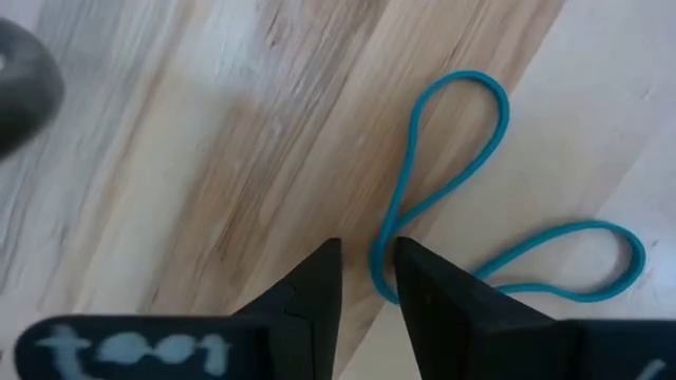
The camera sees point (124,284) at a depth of 11.0 cm.
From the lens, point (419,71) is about 9.3 cm away.
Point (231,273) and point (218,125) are 4.6 cm apart.
